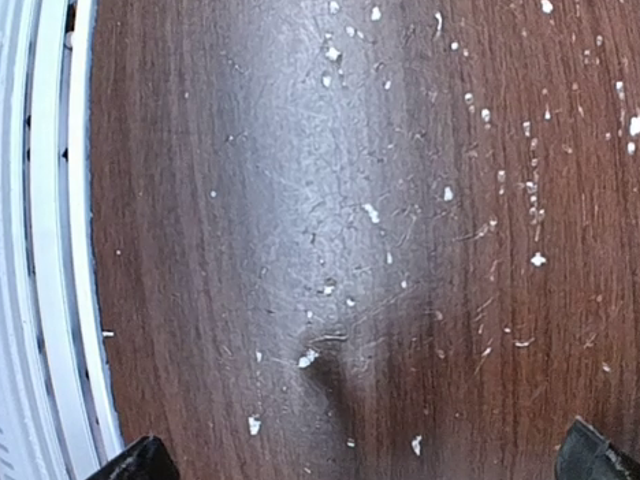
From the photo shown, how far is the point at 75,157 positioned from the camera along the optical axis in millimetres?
167

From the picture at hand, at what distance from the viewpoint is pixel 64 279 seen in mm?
173

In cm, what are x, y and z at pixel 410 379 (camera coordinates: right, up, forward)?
(2.5, -3.9, 12.3)

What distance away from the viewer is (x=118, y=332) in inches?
6.42

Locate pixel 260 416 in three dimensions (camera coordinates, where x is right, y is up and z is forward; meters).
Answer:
(-0.020, -0.057, 0.142)

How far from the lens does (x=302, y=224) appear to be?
0.13 meters

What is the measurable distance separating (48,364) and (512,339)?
0.19 metres

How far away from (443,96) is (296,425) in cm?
10.6

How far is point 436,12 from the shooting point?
114mm

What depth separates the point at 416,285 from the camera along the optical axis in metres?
0.12

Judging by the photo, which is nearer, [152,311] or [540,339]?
[540,339]

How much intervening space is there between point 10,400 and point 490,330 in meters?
0.23

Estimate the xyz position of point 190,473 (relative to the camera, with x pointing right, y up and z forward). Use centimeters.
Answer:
(-5.0, -8.7, 15.5)

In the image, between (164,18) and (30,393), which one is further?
(30,393)

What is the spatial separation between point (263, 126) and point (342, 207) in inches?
1.37

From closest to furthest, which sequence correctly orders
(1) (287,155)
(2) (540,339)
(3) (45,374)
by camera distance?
1. (2) (540,339)
2. (1) (287,155)
3. (3) (45,374)

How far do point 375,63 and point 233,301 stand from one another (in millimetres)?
82

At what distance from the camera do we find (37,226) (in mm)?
179

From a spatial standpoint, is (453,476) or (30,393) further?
(30,393)

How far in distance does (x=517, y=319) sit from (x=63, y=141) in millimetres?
180

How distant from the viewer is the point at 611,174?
10.0 cm

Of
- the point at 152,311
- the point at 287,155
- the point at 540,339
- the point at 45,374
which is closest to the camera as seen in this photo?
the point at 540,339

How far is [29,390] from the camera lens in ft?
0.62
